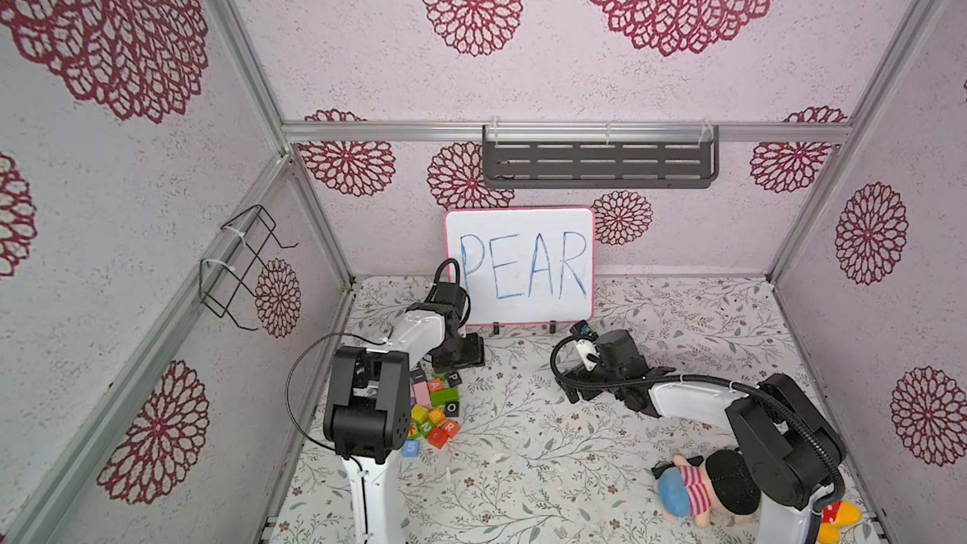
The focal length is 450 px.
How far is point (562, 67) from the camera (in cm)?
86.2
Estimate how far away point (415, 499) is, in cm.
86.2
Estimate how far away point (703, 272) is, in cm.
128.1
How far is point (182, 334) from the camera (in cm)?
67.0
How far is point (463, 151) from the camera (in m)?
1.002
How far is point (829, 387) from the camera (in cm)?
107.4
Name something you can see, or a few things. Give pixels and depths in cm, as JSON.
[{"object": "striped plush doll", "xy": [715, 488], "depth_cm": 80.6}, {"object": "yellow plush toy red dress", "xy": [836, 515], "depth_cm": 79.4}, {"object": "pink framed whiteboard", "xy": [515, 267], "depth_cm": 107.0}, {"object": "long green block", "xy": [439, 398], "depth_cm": 99.5}]
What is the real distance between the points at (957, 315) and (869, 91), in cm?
46.2
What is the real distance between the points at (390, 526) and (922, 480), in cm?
91.0
